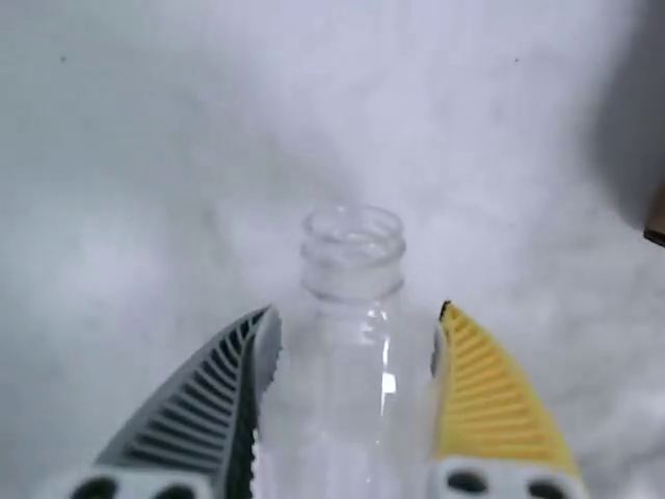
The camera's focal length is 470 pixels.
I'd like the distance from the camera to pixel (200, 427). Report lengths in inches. 3.4 inches
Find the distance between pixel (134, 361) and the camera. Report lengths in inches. 6.7 inches
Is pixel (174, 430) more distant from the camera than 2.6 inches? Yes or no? yes
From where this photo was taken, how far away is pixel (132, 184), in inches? 6.1 inches
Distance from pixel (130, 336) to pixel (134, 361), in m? 0.010 metres
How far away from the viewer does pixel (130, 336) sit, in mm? 167 millimetres
